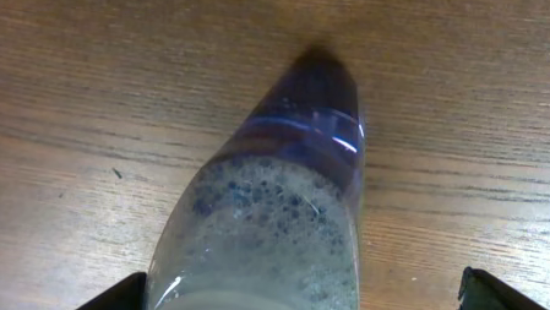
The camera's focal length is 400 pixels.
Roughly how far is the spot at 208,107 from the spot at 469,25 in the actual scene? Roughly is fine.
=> 0.11m
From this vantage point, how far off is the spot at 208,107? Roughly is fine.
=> 0.18m
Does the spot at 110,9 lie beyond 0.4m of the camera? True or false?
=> false
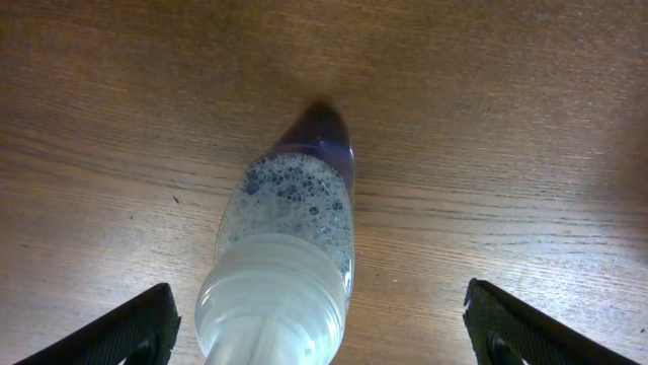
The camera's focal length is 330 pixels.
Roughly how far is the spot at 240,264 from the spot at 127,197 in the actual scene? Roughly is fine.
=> 0.18m
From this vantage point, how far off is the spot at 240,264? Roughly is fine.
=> 0.09m
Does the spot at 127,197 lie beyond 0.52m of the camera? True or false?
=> false
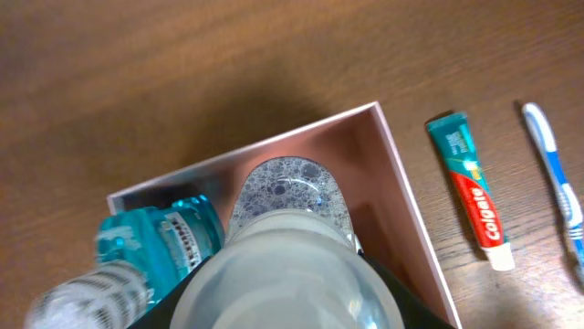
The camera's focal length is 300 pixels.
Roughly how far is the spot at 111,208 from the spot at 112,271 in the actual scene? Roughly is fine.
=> 0.08m
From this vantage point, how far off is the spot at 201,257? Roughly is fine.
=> 0.21m
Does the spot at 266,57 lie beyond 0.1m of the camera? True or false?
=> true
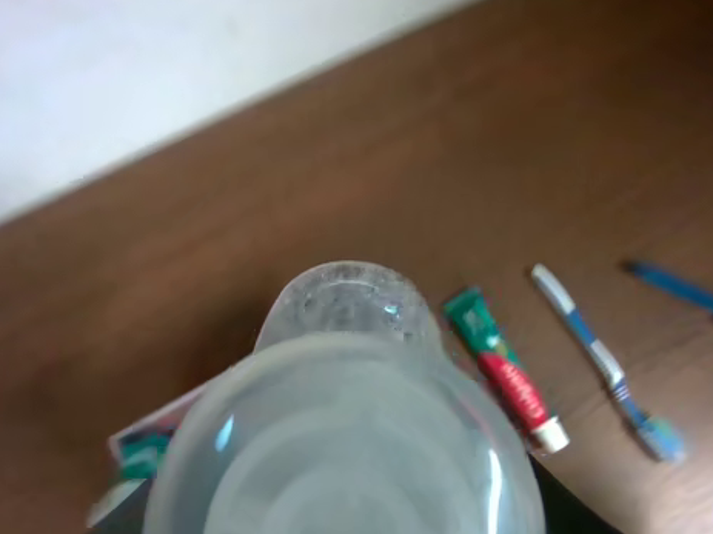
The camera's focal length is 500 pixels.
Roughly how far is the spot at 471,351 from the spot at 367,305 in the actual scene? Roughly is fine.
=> 0.35m
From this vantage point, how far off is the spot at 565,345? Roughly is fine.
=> 0.44m
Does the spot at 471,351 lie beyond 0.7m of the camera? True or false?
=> false
